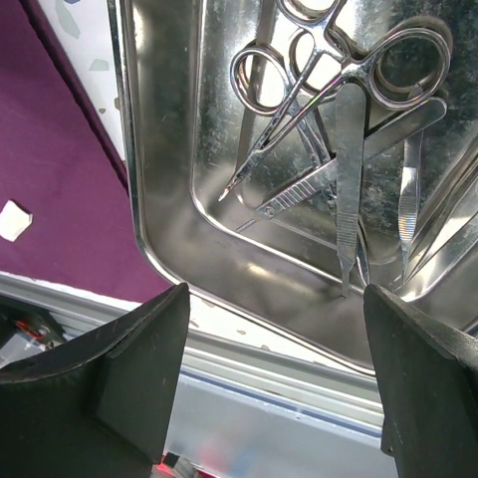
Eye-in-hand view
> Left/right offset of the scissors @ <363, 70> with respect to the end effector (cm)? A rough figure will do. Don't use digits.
three centimetres right
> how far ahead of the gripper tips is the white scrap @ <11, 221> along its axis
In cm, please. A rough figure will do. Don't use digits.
fifteen centimetres
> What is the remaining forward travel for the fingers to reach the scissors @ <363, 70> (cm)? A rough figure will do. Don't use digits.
five centimetres
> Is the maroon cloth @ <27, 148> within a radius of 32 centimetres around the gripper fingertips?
yep
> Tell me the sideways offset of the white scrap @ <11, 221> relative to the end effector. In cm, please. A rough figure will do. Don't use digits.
twenty-three centimetres left
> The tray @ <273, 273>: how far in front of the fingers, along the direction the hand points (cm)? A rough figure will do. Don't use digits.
six centimetres
